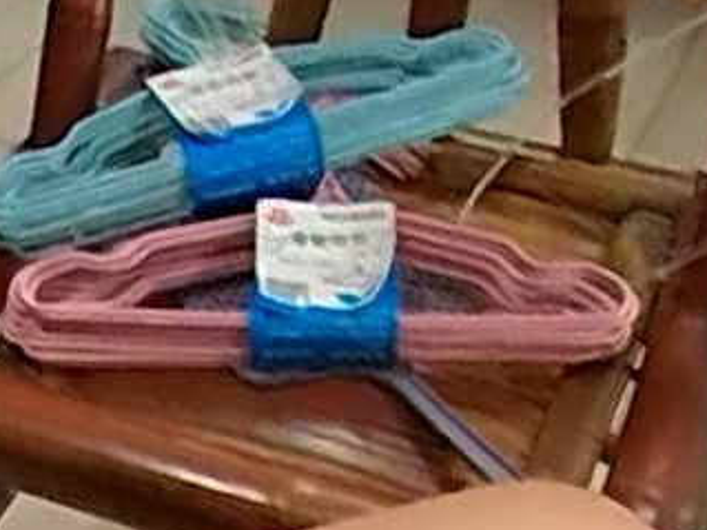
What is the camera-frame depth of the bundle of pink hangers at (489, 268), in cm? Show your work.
Opposite edges: (7, 292), (631, 288)
Physical size across the view ≈ 29.9 cm
Apparent size = sqrt((631 - 7)^2 + (292 - 288)^2) = 624 px
Focal length ≈ 1430 px
Distance = focal length * physical size / apparent size = 1430 * 29.9 / 624 = 68.5 cm
